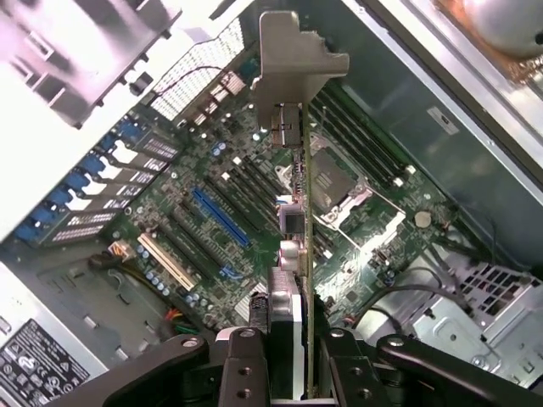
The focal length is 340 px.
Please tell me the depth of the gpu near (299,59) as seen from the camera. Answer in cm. 10.0cm
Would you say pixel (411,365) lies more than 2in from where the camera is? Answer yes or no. yes
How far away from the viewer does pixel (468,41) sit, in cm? 41.9cm
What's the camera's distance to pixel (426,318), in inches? 12.4in
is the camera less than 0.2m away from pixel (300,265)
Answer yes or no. yes
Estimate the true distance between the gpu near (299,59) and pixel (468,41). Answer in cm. 43.3cm
